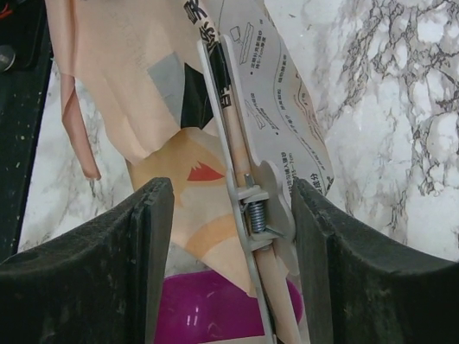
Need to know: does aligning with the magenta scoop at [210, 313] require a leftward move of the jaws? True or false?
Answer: true
